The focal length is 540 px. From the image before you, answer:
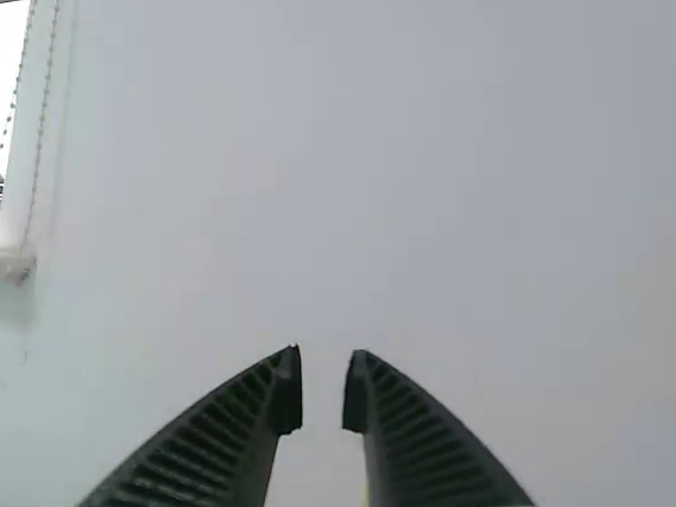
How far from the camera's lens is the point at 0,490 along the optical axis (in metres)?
0.478

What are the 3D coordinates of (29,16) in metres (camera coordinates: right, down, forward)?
(-0.281, -0.216, 0.484)

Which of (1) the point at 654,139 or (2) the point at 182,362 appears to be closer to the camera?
(1) the point at 654,139

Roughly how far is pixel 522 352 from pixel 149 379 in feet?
0.924

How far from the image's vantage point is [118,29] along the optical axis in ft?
1.481

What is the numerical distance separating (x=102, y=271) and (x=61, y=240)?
0.055 m

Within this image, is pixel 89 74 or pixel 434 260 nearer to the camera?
pixel 434 260

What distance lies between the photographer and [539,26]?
1.052 ft

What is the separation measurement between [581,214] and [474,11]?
14.1 centimetres

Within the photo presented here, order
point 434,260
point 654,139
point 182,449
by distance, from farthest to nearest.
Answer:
point 434,260 > point 654,139 > point 182,449

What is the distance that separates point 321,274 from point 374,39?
0.163m

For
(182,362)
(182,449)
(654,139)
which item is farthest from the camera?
(182,362)

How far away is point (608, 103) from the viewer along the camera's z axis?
0.305 metres

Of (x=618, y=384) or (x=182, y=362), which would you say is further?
(x=182, y=362)

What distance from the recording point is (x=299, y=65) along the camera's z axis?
38.3 cm

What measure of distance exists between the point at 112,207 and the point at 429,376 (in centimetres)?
29.3

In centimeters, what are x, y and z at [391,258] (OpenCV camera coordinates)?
(3.5, 0.3, 35.8)

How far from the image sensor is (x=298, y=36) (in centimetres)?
38.5

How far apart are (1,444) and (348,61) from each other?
44.6cm

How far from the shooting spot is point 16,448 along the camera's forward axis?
1.554 feet

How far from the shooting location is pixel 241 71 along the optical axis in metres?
0.403

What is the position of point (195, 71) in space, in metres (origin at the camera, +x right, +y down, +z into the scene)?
(-0.112, -0.142, 0.420)

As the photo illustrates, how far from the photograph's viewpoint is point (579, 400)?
0.311 metres
